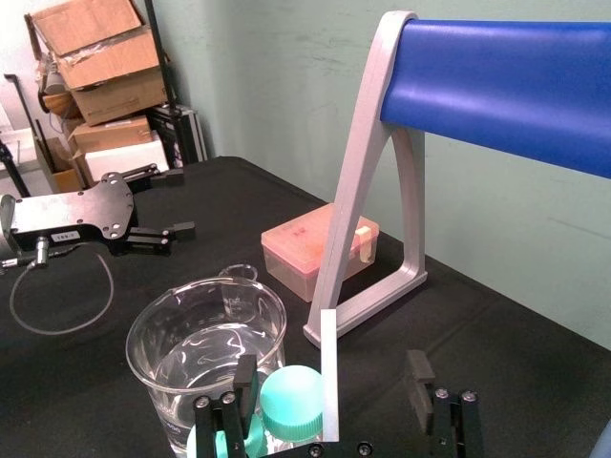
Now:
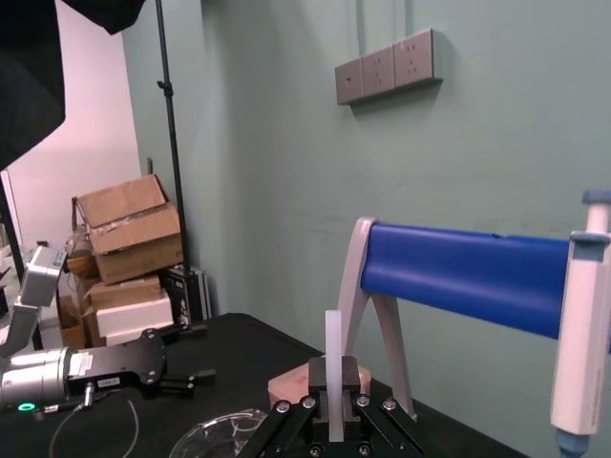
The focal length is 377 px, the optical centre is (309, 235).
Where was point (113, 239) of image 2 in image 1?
[86, 71]
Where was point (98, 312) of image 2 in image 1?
[87, 155]
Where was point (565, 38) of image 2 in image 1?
out of view
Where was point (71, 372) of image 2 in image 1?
[15, 225]
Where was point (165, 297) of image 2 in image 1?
[156, 139]
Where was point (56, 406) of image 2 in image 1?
[15, 260]
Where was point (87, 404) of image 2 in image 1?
[40, 261]
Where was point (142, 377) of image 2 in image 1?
[105, 231]
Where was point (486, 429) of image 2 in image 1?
[487, 279]
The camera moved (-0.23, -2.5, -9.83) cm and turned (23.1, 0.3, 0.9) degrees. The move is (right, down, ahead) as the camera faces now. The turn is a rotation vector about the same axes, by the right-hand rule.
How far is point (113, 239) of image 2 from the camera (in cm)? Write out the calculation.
In image 1: (86, 71)
Lens distortion: small
Corrected for the turn = (86, 71) rotated by (-23.1, -0.3, -0.9) degrees = (100, 235)
Shift in x = 100 − 113 = -13 px
Pixels from centre = 100 − 309 = -209 px
Depth = (focal length × move right − pixels from centre × move ahead) ÷ shift = (377 × (-0.23) − (-209) × (-9.83)) ÷ (-13) = (-86.71 − 2054.47) ÷ (-13) = -2141.18 ÷ (-13) = 164.7 cm
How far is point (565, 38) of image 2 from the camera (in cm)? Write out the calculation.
In image 1: out of view, so can't triangulate
Depth ≈ 54.9 cm
